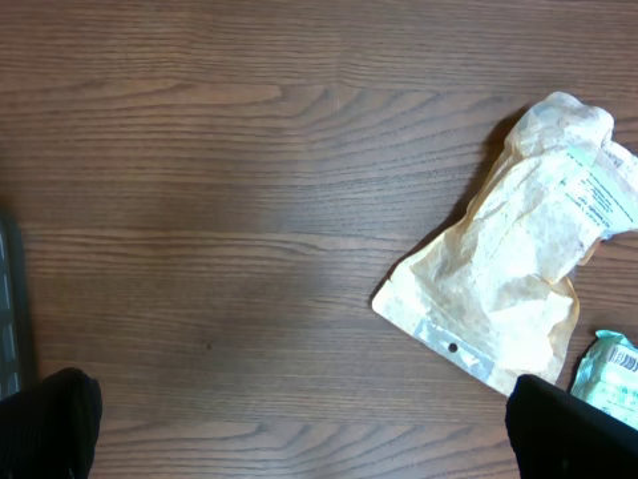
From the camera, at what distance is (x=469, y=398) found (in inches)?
14.80

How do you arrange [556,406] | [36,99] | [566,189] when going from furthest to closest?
[36,99] → [566,189] → [556,406]

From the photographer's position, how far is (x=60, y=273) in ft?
1.147

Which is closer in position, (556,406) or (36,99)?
(556,406)

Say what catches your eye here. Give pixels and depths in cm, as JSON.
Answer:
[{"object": "crumpled beige pouch", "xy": [531, 253], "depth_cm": 33.4}]

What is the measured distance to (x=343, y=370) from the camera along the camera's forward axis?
368mm

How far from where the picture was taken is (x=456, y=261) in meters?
0.339

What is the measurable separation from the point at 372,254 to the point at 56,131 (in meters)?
0.283

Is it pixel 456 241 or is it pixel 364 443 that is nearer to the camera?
pixel 456 241

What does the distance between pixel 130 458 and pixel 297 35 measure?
0.383 meters

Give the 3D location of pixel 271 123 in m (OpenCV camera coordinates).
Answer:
(-0.040, -0.097, 0.358)

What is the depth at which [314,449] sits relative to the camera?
368mm

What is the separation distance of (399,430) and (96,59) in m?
0.404

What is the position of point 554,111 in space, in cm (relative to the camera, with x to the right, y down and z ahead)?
(17.8, -9.7, 33.2)

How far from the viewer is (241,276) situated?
0.360m

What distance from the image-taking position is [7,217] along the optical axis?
0.346 metres

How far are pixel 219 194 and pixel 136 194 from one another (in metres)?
0.070

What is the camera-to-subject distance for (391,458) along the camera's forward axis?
0.373 meters
